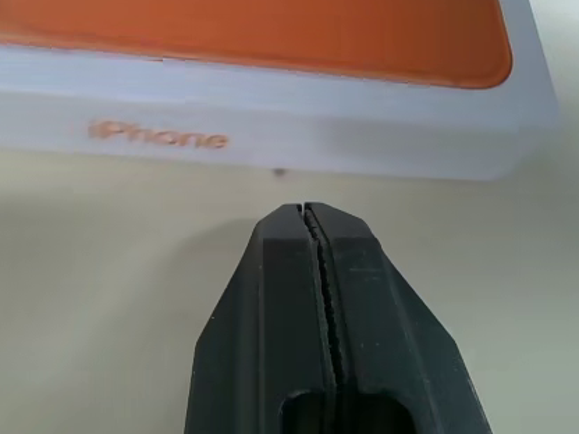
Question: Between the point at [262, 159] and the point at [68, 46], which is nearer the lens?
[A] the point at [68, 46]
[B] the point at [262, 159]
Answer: A

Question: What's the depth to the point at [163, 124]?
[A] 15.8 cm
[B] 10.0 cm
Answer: B

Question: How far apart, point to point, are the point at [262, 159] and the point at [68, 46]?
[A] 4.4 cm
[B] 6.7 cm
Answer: A

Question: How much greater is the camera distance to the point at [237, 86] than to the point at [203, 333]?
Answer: 2.6 cm

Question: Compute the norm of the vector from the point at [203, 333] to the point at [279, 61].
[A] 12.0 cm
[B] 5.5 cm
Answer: B

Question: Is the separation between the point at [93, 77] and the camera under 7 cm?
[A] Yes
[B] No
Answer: B

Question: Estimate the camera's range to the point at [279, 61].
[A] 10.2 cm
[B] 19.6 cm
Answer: A

